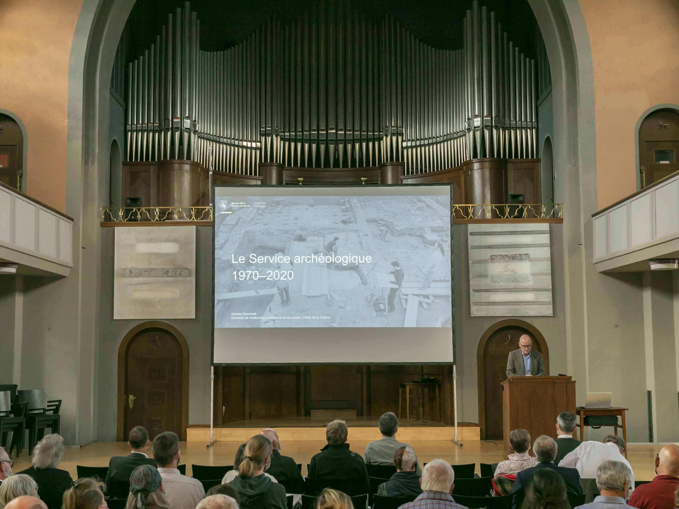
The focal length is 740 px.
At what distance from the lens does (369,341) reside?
11.6m

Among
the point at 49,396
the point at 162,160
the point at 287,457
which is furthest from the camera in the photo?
the point at 162,160

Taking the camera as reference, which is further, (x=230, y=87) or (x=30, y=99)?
(x=230, y=87)

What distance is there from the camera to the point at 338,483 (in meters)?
5.22

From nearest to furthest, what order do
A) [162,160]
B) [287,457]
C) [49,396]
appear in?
[287,457] → [49,396] → [162,160]

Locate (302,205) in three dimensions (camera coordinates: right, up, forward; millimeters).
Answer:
(-591, 776, 11734)

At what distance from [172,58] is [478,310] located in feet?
24.8

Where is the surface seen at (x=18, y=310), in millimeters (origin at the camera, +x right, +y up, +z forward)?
(-5150, -902, 11746)

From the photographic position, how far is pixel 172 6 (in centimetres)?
1574

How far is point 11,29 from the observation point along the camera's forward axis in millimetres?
12163

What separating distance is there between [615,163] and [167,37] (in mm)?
8651

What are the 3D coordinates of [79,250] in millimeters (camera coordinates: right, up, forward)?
(-4248, 61, 11972)

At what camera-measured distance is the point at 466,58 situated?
14441mm

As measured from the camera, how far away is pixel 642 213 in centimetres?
1033

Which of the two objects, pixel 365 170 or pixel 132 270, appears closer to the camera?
pixel 132 270

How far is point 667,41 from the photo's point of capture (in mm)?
12222

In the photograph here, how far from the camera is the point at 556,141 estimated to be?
12.7 meters

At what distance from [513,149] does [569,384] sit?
6098mm

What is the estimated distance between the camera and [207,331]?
40.5 ft

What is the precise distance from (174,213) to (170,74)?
319 cm

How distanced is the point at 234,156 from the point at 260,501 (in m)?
10.9

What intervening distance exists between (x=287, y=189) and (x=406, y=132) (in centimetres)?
392
